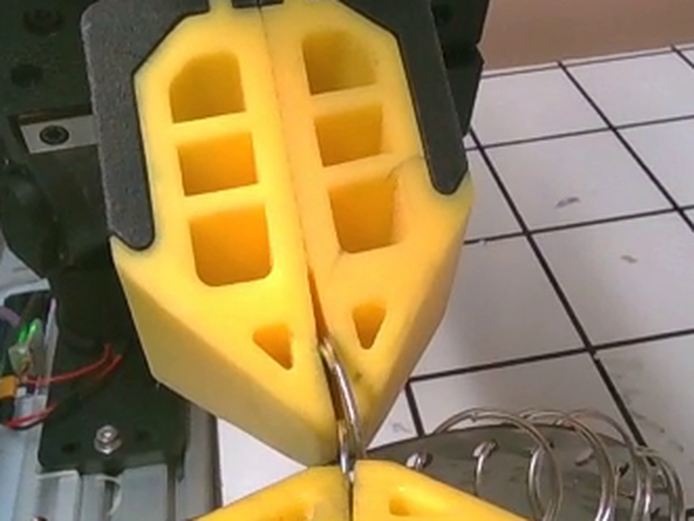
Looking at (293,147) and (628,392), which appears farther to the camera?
(628,392)

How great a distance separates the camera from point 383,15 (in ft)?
0.406

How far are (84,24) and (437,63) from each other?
0.053 metres

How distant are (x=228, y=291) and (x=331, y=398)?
19 millimetres

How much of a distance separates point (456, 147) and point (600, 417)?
1.043ft

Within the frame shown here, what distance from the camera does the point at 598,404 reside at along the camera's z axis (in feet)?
1.361

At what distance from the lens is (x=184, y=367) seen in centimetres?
11.8

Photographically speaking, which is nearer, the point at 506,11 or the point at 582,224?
the point at 582,224

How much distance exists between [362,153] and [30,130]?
2.99 inches

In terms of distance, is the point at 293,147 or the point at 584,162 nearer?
the point at 293,147

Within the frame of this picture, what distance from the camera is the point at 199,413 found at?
0.420m

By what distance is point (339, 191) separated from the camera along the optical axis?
0.380 feet

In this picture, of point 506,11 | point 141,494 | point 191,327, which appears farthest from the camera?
point 506,11

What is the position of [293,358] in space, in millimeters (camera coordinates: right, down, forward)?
(-7, 13, 108)

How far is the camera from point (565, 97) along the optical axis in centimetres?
63.8

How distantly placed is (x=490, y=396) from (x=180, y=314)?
33.3cm

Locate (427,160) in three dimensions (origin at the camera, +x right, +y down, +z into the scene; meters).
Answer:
(0.012, -0.014, 0.118)

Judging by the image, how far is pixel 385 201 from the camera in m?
0.120

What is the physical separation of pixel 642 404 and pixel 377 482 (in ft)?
1.179

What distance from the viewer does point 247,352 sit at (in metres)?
0.108

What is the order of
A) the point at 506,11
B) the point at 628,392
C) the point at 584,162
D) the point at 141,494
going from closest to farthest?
the point at 141,494 → the point at 628,392 → the point at 584,162 → the point at 506,11

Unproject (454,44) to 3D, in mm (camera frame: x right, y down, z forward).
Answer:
(22, -45, 170)

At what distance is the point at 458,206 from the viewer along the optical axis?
118mm
